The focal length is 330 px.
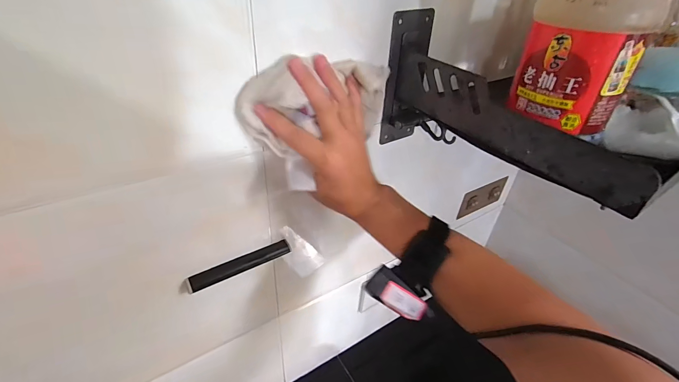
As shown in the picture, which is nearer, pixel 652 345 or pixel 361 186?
pixel 361 186

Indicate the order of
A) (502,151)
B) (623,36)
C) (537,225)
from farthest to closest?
(537,225) > (502,151) > (623,36)

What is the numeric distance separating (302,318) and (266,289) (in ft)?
0.70

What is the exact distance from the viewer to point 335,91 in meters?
0.32

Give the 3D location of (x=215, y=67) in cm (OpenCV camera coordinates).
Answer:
(-10.6, -10.6, 28.4)

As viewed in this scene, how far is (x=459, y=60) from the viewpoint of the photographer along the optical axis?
433 mm

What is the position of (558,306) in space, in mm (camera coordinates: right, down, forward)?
(183, 96, 276)

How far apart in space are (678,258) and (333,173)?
687mm

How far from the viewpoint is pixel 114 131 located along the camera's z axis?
26.8cm

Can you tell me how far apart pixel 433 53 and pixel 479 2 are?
0.09 meters

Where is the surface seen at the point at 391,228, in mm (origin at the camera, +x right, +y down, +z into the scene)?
(54, 39, 343)

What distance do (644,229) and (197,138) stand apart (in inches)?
31.23

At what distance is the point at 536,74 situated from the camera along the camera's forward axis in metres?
0.28

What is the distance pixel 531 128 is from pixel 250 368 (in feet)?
2.06

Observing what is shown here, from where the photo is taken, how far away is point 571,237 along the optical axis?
66.0 cm

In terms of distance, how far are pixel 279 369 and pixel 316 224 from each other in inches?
12.57

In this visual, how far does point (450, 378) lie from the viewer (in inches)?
24.93

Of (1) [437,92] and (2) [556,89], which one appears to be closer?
(2) [556,89]

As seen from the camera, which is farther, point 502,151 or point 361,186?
point 361,186

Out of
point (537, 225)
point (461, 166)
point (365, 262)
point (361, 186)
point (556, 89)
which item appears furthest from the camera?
point (537, 225)

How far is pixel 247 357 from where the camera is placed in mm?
636

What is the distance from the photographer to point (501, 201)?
783mm

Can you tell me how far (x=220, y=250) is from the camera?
0.38m
